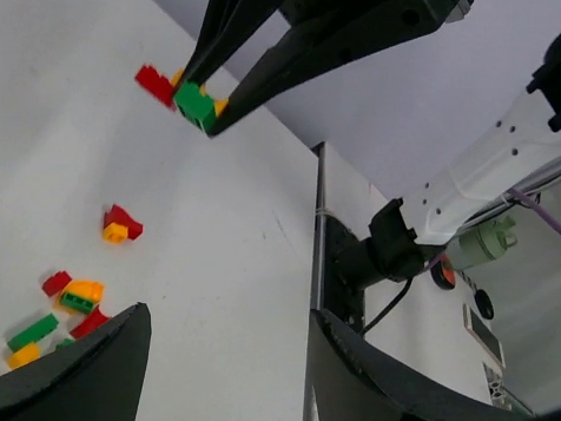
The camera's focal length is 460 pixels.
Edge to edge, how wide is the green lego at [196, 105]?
about 0.6 inches
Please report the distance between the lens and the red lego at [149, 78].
about 9.2 inches
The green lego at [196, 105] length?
about 0.9 inches
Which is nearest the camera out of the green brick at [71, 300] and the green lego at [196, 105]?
the green lego
